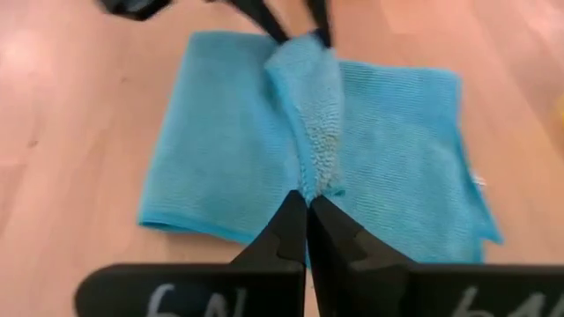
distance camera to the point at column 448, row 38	10.2 inches
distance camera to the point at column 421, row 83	9.1 inches
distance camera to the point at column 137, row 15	6.5 inches
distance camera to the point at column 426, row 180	7.5 inches
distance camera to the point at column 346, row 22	10.4 inches
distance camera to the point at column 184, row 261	6.3 inches
